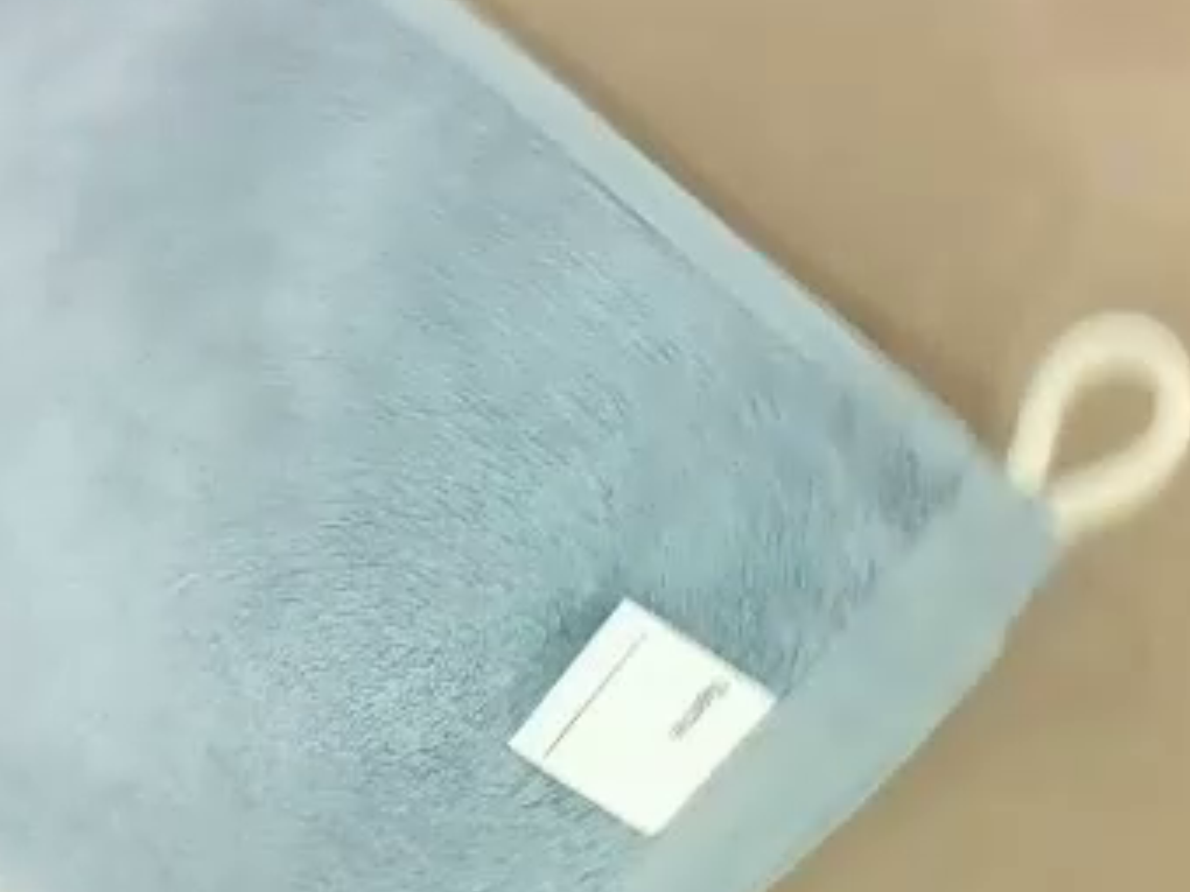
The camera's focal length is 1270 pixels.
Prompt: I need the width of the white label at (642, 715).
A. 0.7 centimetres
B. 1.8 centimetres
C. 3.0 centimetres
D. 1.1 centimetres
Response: C

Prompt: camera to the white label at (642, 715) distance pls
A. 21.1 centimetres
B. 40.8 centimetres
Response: A

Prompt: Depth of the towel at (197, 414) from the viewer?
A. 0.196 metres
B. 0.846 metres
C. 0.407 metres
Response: A

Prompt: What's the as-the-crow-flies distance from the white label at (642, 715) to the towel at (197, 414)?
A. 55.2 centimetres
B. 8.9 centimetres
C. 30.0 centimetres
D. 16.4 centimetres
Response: B

